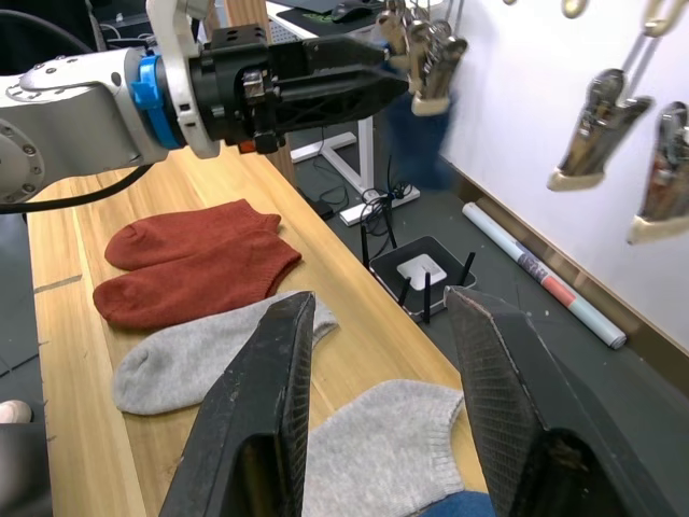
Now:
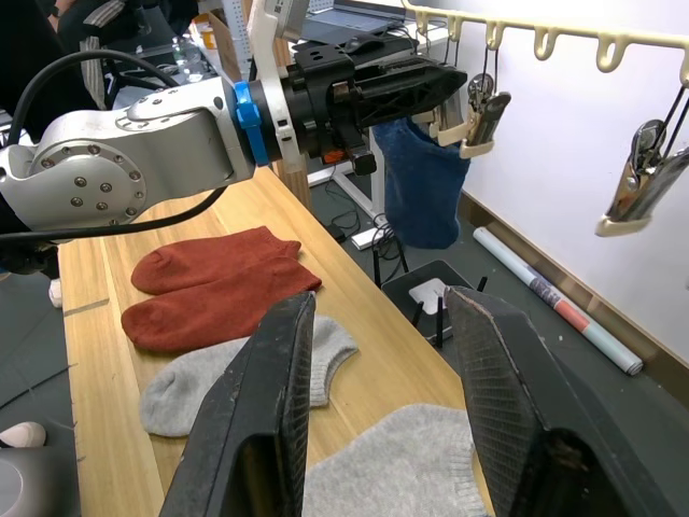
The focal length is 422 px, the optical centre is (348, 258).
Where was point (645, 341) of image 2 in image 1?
[629, 316]
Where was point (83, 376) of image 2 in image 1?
[54, 354]
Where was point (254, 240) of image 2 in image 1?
[233, 214]
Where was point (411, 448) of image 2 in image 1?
[389, 424]
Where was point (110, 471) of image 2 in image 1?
[81, 450]
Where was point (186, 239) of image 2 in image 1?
[163, 213]
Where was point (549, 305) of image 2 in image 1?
[536, 280]
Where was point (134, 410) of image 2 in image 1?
[106, 388]
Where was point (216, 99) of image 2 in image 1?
moved
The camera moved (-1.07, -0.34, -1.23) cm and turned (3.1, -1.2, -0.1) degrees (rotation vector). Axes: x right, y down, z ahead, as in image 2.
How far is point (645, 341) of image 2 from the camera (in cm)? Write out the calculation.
Same point in image 1: (629, 316)
Lens distortion: small
With the camera's turn undone = (629, 316) rotated by (-3.1, 1.2, 0.1) degrees = (644, 341)
Parallax in x = 644 - 645 = -1 px, too small to triangulate
Depth by eye ≈ 121.8 cm
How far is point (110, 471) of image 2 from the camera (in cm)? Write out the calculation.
Same point in image 1: (81, 450)
Lens distortion: small
With the camera's turn undone = (81, 450) rotated by (-3.1, 1.2, 0.1) degrees = (86, 475)
Parallax in x = 86 - 110 = -24 px
Pixels from centre = 86 - 348 = -262 px
Depth = (focal length * move right - pixels from centre * move ahead) / parallax = (422 * (-1.07) - (-262) * (-1.23)) / (-24) = (-451.54 - 322.26) / (-24) = -773.8 / (-24) = 32.2 cm
